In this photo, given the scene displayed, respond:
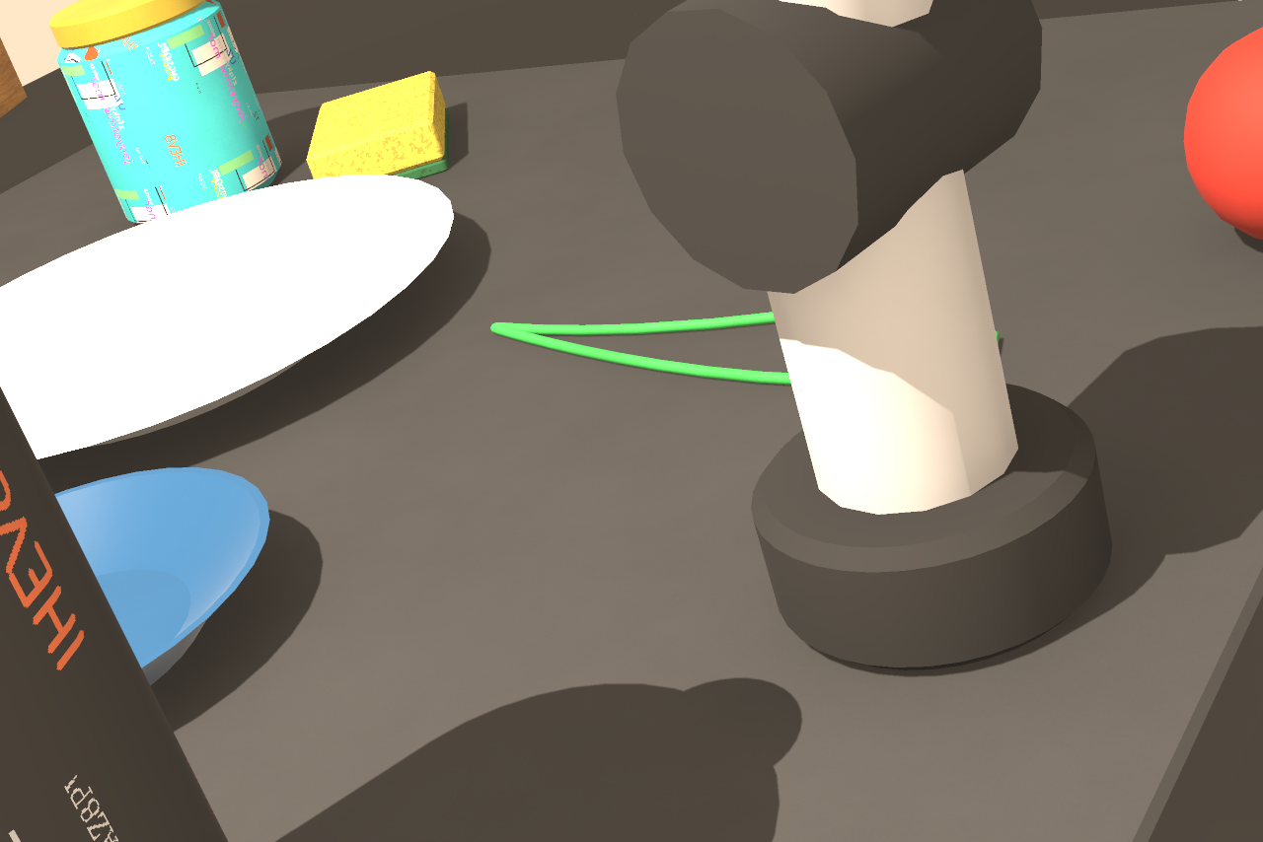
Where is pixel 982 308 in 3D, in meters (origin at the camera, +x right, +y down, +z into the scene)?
(0.079, -0.025, 0.383)

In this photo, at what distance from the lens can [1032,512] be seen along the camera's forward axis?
381mm

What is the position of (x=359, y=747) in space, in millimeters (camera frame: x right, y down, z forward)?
(-69, 83, 432)

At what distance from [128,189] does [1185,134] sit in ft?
1.862

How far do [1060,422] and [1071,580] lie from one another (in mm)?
41

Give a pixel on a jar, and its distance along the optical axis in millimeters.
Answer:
(165, 102), 863 millimeters

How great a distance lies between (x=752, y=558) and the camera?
1.508ft

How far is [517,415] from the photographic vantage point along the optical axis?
57.9cm

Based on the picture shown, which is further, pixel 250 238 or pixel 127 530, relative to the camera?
pixel 250 238

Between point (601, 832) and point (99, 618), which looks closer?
point (99, 618)

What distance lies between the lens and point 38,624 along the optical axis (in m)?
0.281

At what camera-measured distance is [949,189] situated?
36.6cm

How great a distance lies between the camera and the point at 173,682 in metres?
0.486

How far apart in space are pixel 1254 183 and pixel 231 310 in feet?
1.421

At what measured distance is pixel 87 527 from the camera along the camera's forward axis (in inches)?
22.09

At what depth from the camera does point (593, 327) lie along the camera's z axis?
61.8cm

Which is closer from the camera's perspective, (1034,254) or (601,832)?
(601,832)

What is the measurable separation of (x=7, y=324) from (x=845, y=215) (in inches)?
21.70
